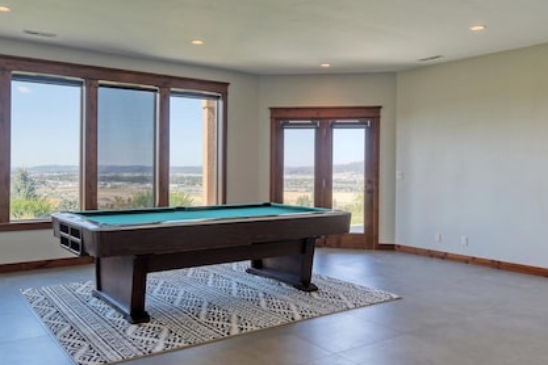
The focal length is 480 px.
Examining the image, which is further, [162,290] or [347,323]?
[162,290]

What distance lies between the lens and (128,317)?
3998mm

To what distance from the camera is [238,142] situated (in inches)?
304

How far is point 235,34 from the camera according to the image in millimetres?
5476

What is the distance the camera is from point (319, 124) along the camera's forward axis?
25.9 ft

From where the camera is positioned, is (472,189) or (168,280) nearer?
(168,280)

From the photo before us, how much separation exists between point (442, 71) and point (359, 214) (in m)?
2.53

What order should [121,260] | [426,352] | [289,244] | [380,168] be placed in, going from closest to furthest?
[426,352] < [121,260] < [289,244] < [380,168]

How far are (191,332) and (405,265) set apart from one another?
367 cm

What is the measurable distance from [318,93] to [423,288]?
3.73 metres

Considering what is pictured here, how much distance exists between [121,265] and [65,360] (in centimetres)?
113

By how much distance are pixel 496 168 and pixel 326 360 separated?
14.3 ft

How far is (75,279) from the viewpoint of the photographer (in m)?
5.43

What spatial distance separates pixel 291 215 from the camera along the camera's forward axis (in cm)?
470

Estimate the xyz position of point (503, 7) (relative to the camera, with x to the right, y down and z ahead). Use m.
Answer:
(2.13, -1.63, 4.54)

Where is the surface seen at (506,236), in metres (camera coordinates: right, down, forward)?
(3.03, 0.71, 6.41)

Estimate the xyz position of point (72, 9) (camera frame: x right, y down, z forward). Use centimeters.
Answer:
(-193, -166, 455)

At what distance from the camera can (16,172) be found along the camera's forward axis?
231 inches

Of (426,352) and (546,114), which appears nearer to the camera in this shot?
(426,352)

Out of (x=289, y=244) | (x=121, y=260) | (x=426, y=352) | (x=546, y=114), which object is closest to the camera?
(x=426, y=352)

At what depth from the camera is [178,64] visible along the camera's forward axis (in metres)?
7.04

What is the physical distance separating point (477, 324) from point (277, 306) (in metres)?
1.71

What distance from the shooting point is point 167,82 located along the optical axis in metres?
6.94
